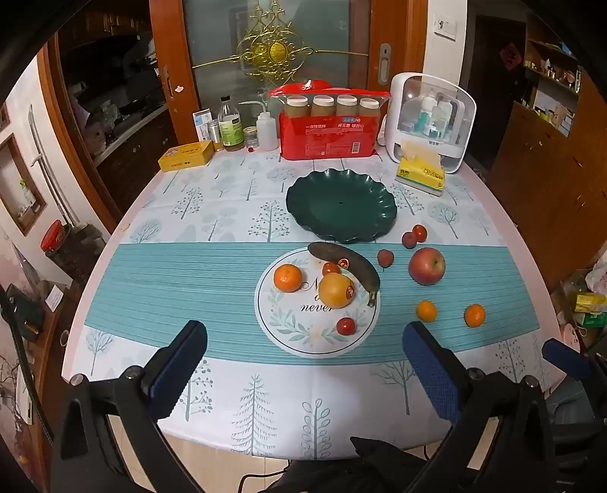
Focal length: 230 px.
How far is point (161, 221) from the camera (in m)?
0.503
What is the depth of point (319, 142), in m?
0.595
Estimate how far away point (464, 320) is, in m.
0.325
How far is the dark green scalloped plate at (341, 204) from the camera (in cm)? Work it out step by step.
Physical size ≈ 24.2 cm
Edge pixels: (285, 203), (397, 208)
Size in pixels = √((397 − 285)² + (208 − 203)²) = 112 px
Distance from the camera = focal length × physical size / size in pixels = 230 × 24.2 / 112 = 49.7 cm
